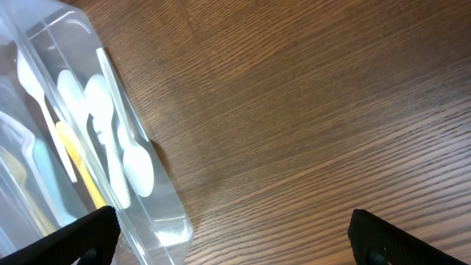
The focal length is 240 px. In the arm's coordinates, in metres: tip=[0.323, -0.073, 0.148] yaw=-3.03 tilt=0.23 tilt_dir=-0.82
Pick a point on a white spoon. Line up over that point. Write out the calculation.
White spoon: pixel (97, 95)
Spot straight below the gripper: (255, 129)
Error right in the image ≈ -0.179 m
Error up in the image ≈ 0.032 m
Image right, in the arm's axes = (cos(yaw), sin(yaw)) = (cos(-3.03), sin(-3.03)) = (-0.994, -0.111)
Image up, in the arm's axes = (-sin(yaw), cos(yaw)) = (0.111, -0.994)
Move = error right × image right + error up × image up = -0.179 × (-0.994, -0.111) + 0.032 × (0.111, -0.994) = (0.181, -0.012) m
New position = tip + move = (0.323, -0.073) + (0.181, -0.012) = (0.504, -0.085) m
Length of the move = √(0.181² + (-0.012)²) = 0.181 m
Lined up before the move (within 0.02 m)? 0.181 ≥ 0.02, so no
